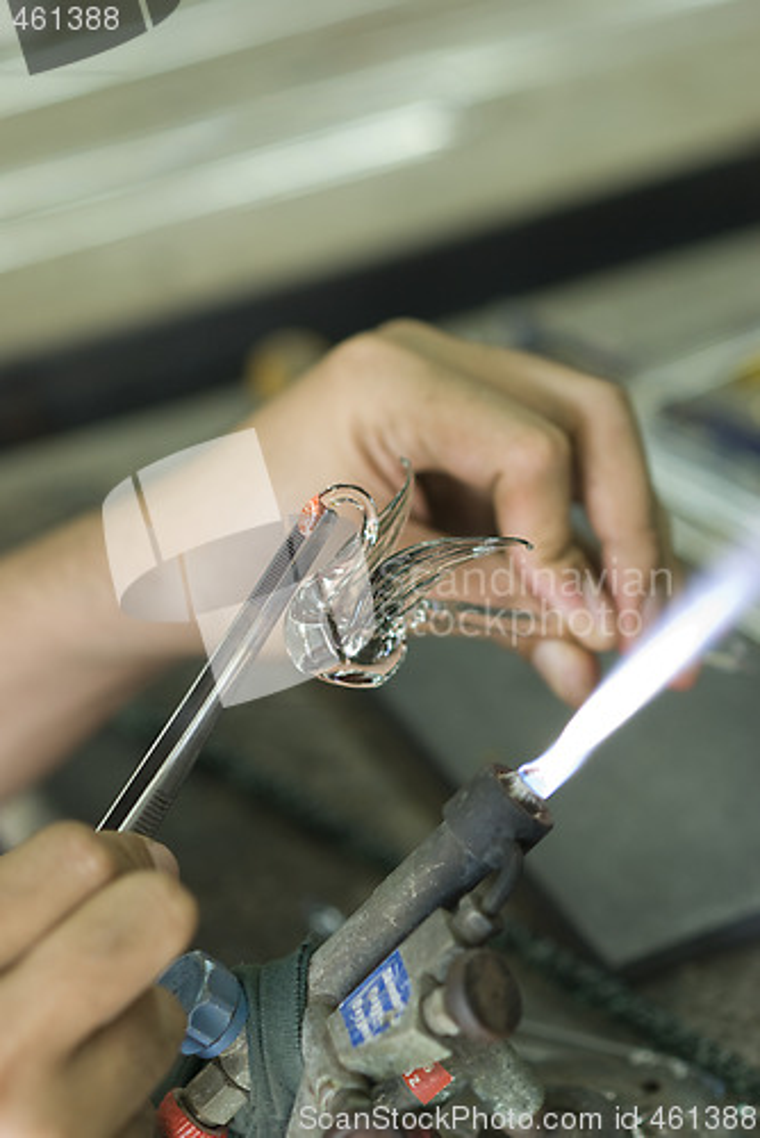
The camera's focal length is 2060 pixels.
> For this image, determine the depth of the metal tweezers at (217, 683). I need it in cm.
roughly 46.6 cm
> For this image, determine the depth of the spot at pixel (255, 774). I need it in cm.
roughly 65.5 cm
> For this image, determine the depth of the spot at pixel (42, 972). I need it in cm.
roughly 37.5 cm
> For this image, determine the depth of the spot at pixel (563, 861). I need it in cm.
roughly 59.7 cm
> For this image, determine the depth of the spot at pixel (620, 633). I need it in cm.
roughly 55.4 cm
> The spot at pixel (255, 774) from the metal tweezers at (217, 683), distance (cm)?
roughly 19.3 cm
